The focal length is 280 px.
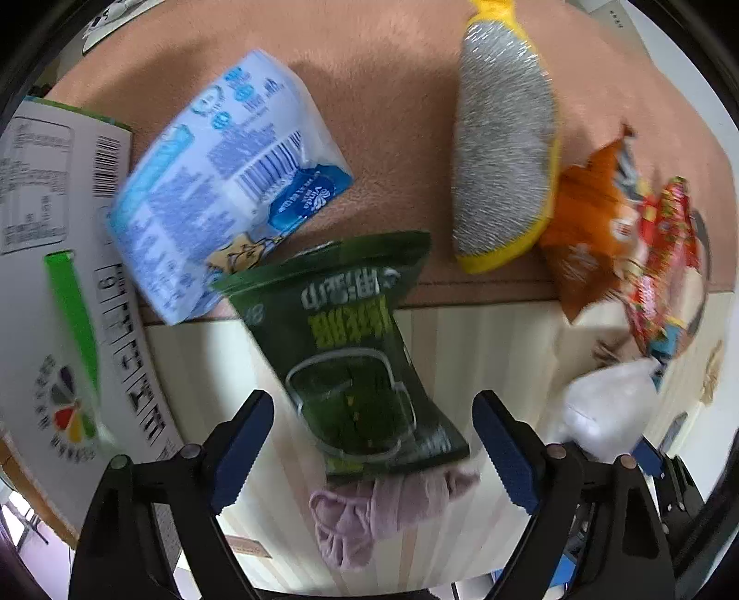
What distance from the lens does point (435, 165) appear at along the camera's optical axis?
0.093 metres

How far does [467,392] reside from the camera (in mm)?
123

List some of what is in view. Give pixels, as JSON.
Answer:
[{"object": "crumpled mauve cloth", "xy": [384, 513]}, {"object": "dark green snack bag", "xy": [351, 356]}, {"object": "grey-and-yellow mitt", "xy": [504, 153]}, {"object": "blue tissue pack", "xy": [222, 185]}]

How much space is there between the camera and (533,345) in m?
0.118

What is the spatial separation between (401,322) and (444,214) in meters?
0.045

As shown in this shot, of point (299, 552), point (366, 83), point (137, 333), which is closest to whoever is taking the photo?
point (366, 83)

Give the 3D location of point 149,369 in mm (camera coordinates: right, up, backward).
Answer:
(-111, -28, -108)

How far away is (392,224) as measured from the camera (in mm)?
99

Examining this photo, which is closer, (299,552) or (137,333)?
(137,333)

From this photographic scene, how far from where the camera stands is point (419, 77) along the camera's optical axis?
0.265ft

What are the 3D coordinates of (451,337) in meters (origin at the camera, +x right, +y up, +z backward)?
(0.033, -0.010, -0.114)

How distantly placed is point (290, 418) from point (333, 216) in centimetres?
9.0

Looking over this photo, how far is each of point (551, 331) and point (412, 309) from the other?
0.072 m

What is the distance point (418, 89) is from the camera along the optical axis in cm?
8.3

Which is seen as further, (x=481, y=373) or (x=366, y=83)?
(x=481, y=373)

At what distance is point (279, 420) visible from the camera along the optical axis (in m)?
0.123

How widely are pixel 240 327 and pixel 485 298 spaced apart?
3.97 inches

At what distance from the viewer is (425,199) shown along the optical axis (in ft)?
0.318
